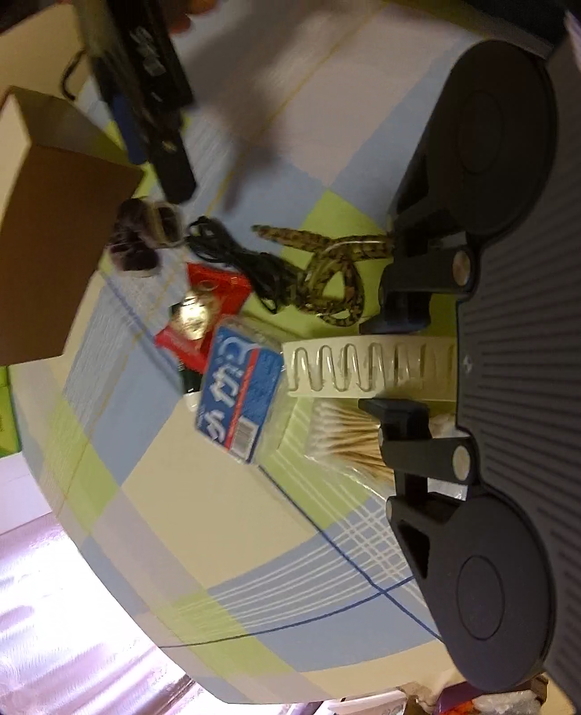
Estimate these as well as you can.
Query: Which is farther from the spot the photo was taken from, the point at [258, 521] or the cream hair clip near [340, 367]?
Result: The point at [258, 521].
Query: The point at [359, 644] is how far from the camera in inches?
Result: About 8.1 inches.
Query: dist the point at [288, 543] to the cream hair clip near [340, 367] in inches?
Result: About 6.2 inches.
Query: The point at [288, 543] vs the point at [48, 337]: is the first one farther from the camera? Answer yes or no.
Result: No.
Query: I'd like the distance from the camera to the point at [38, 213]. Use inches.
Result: About 7.5 inches.
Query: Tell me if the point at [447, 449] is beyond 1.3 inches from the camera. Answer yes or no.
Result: Yes.
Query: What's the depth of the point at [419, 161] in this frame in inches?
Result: About 2.9 inches.
